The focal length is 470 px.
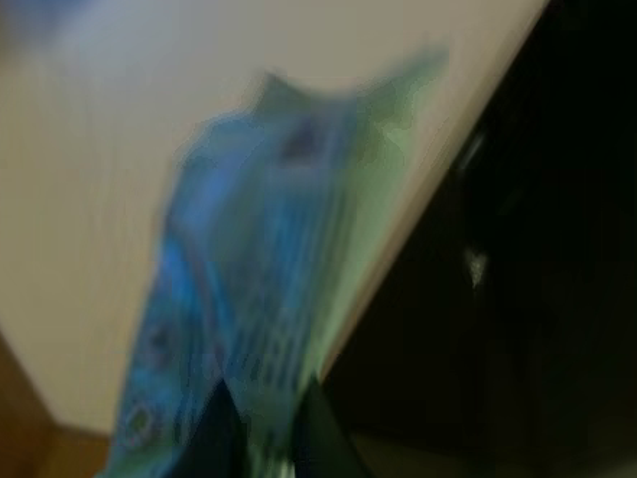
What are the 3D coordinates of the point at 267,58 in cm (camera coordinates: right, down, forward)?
(-2.7, -9.3, 24.0)

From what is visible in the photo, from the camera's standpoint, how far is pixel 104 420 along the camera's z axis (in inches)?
26.59

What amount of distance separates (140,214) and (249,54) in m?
0.160

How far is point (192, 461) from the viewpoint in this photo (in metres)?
0.060

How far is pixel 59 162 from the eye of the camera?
30.4 cm

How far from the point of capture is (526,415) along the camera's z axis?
0.619 meters

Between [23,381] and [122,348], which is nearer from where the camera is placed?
[122,348]

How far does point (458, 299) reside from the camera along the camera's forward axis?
18.49 inches

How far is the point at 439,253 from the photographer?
42.3 cm

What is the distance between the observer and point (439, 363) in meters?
0.556

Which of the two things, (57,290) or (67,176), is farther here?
(57,290)

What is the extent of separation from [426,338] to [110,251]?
0.338 m

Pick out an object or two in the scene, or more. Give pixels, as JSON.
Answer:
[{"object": "blue-green packet", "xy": [265, 273]}]

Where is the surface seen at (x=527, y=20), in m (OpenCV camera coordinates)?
(0.104, -0.110, 0.250)

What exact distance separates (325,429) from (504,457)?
2.491ft

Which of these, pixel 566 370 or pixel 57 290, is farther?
pixel 566 370

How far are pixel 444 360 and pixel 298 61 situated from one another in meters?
0.414

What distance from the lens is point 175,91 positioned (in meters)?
0.259
